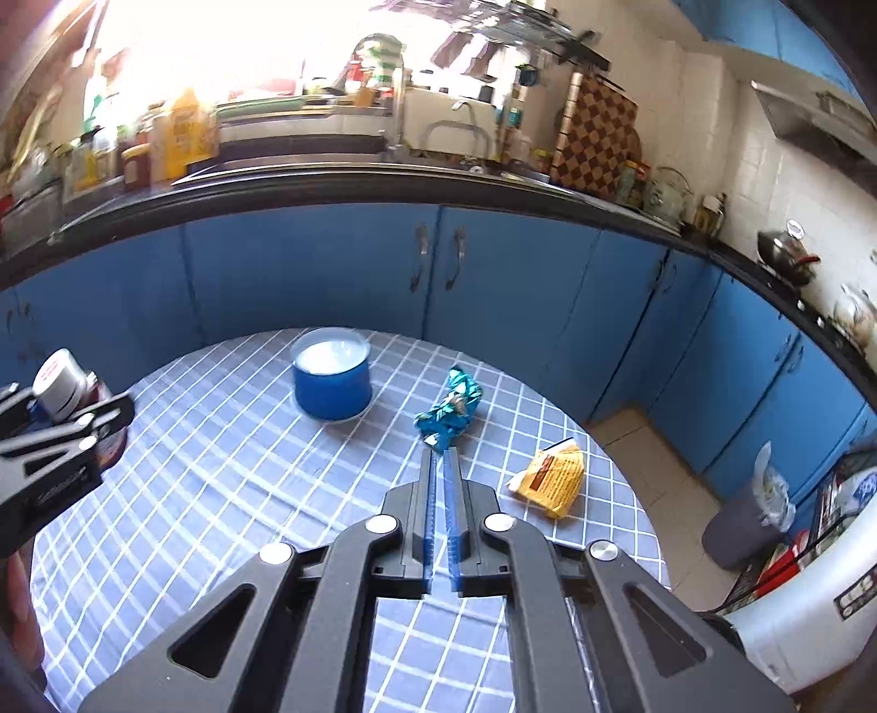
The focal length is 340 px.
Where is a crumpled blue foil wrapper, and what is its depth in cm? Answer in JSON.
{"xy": [450, 406], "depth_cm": 29.3}
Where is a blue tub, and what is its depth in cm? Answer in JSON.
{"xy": [332, 379], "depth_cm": 27.1}
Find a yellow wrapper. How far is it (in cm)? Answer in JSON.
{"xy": [551, 477], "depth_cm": 24.7}
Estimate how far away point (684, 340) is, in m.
1.067
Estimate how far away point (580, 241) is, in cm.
61.8
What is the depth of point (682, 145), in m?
0.978
